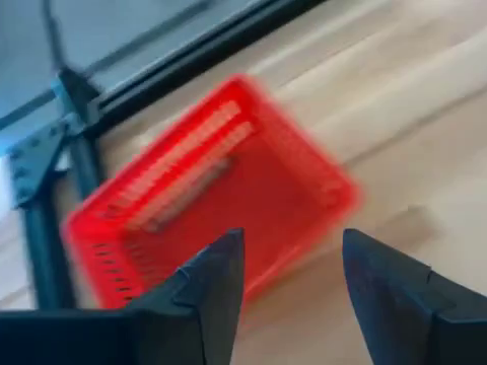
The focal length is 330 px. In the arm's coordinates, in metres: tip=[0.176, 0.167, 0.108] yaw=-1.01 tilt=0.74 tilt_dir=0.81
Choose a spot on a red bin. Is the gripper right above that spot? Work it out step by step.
Red bin: at (211, 188)
Where the gripper would land: (320, 276)
Gap right in the image ≈ -0.078 m
Gap up in the image ≈ 0.067 m
Image right, in the arm's axes = (cos(yaw), sin(yaw)) = (cos(-1.01), sin(-1.01)) = (0.532, -0.847)
Image up, in the arm's axes = (-sin(yaw), cos(yaw)) = (0.847, 0.532)
Move = gap right × image right + gap up × image up = -0.078 × (0.532, -0.847) + 0.067 × (0.847, 0.532) = (0.015, 0.102) m
Target = tip + move = (0.176, 0.167) + (0.015, 0.102) = (0.191, 0.269) m
Length of the move = √(0.015² + 0.102²) = 0.103 m
Lined up (within 0.02 m)? 0.103 ≥ 0.02, so no
